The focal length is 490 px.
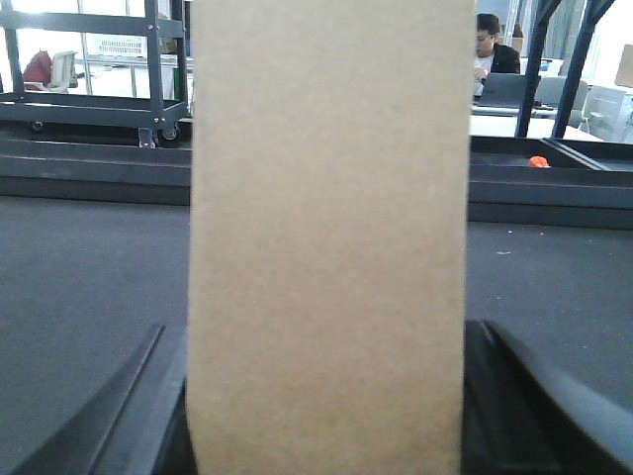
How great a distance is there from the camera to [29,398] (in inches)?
18.36

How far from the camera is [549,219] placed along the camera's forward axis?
90.0 cm

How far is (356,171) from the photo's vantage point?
8.7 centimetres

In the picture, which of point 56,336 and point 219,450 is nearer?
point 219,450

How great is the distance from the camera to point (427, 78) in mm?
86

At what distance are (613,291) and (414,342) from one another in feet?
2.369

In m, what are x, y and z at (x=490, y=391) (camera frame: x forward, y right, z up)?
(0.086, 0.030, -0.030)

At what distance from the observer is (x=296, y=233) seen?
0.289 ft

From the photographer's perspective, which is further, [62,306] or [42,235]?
[42,235]

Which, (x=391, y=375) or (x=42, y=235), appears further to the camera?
(x=42, y=235)

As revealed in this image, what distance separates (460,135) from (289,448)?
0.065 meters

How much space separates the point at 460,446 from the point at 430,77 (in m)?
0.066

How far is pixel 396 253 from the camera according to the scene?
3.45 inches

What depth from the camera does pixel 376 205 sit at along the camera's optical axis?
8.7 centimetres

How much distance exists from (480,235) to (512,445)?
82.6 cm

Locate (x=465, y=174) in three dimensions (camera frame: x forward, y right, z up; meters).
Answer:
(0.088, 0.027, 0.008)

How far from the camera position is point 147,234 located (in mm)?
817

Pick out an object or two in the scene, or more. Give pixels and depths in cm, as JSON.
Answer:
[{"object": "conveyor", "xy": [80, 287], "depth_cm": 65.4}, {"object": "cardboard box", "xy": [326, 198], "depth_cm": 8.8}]
